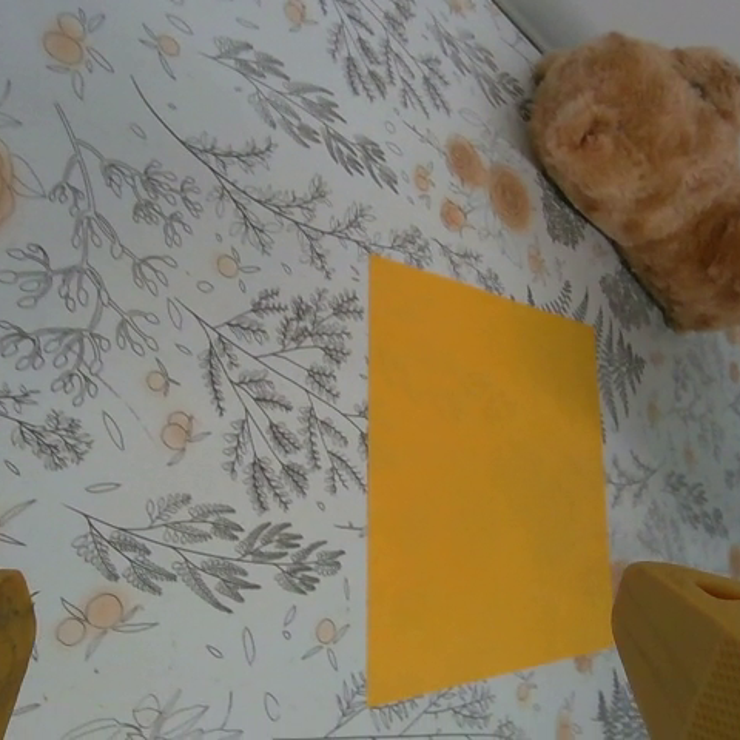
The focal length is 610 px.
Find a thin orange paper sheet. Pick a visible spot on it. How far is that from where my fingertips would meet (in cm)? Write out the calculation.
Where the fingertips would meet: pixel (321, 596), depth: about 9.3 cm
Thin orange paper sheet: pixel (489, 571), depth: about 30.2 cm
Forward = object depth - fingertip depth = 30.2 - 9.3 = 20.9 cm
Right of the fingertips: about 8.8 cm
Down from the fingertips: about 6.6 cm
Total distance = sqrt(forward^2 + right^2 + down^2) = sqrt(20.9^2 + 8.8^2 + 6.6^2) = 23.6 cm
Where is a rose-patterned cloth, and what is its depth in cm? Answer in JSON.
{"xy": [105, 219], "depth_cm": 21.1}
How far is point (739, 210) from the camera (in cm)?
35.6
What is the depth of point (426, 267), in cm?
30.7
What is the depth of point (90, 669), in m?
0.19
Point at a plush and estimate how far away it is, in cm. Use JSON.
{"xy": [635, 127], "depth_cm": 31.7}
